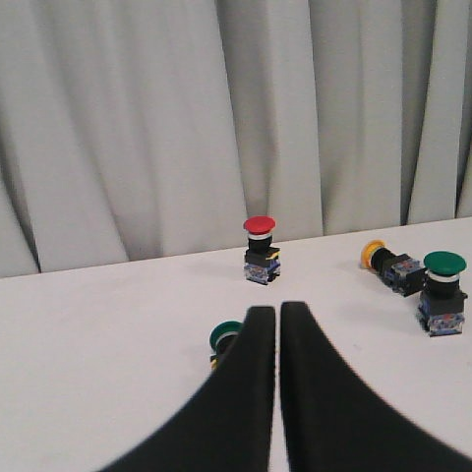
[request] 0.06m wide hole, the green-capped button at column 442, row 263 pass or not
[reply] yes
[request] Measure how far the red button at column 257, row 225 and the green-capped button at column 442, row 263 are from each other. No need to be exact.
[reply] 0.21m
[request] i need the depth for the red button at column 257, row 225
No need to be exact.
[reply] 0.56m
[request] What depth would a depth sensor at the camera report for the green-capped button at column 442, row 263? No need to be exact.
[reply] 0.45m
